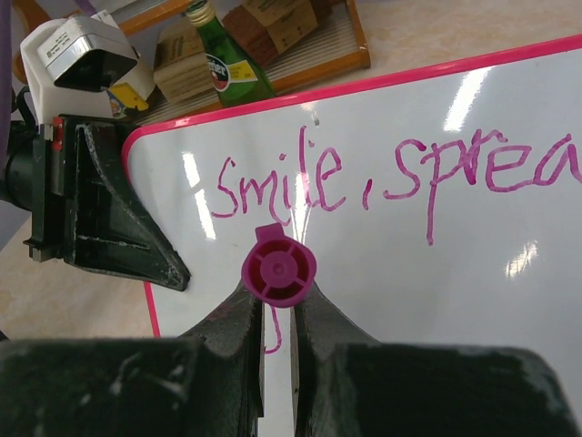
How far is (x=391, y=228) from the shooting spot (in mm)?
192

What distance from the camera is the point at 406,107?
17.9cm

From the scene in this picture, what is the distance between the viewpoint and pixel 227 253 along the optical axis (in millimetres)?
230

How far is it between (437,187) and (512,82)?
0.187ft

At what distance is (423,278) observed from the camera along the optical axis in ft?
0.624

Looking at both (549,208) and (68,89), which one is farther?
(68,89)

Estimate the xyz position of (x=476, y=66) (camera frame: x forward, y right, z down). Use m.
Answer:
(0.165, 0.087, -0.073)

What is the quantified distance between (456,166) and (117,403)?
0.589 feet

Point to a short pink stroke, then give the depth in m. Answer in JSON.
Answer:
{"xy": [277, 333], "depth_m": 0.231}

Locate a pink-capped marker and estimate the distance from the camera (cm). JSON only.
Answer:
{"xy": [279, 265], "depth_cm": 8.9}

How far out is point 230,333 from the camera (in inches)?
3.14

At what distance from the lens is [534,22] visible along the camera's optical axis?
0.439 metres

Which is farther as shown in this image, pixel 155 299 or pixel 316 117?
pixel 155 299

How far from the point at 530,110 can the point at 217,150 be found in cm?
16.6

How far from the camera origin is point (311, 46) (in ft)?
1.808

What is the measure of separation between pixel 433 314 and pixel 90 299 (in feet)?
1.444

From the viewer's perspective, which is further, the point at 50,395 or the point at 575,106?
the point at 575,106

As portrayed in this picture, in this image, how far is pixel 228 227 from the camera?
0.227 meters

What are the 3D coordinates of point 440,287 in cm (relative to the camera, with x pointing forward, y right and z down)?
(18.8, 7.9, 3.5)
